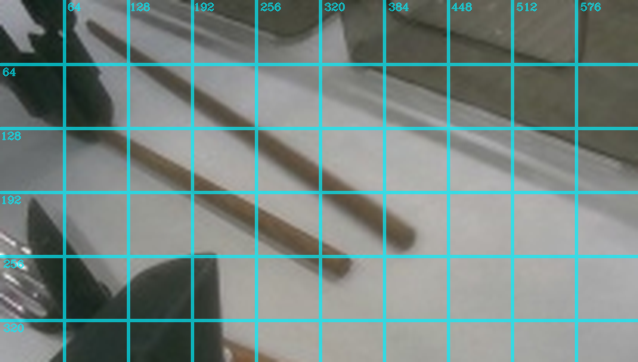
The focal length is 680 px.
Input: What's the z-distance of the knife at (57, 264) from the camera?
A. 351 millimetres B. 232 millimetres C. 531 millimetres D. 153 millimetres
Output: B
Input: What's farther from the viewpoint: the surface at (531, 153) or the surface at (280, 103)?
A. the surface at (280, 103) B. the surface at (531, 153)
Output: A
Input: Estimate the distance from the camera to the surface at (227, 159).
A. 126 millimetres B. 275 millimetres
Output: B
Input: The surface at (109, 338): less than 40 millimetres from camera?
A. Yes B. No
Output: B
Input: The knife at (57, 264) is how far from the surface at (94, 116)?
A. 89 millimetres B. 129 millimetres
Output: A
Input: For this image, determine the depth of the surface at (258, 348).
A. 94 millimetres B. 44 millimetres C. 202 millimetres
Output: C
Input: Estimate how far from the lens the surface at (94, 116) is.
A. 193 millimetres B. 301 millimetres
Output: B
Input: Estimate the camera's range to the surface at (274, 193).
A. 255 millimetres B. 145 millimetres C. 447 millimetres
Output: A
